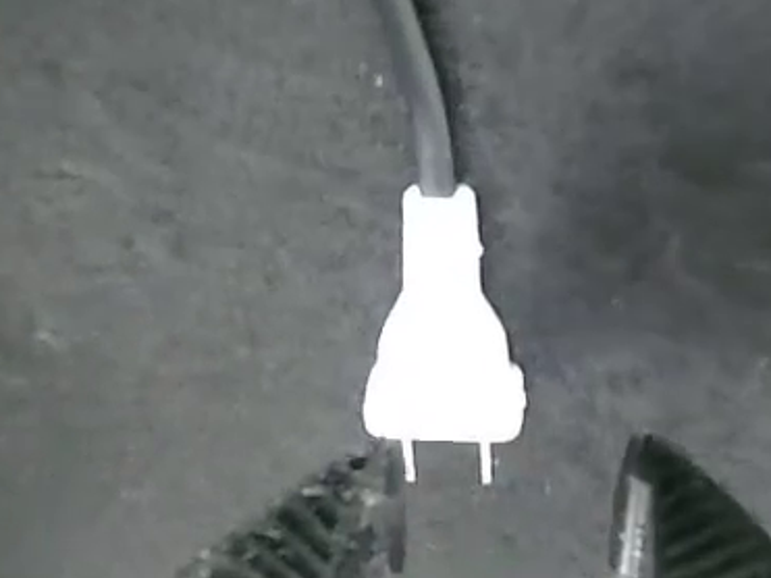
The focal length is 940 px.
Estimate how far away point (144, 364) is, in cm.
15.7
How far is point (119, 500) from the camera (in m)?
0.185
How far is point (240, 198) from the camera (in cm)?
13.3
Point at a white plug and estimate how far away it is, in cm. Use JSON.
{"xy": [447, 383], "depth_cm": 12.4}
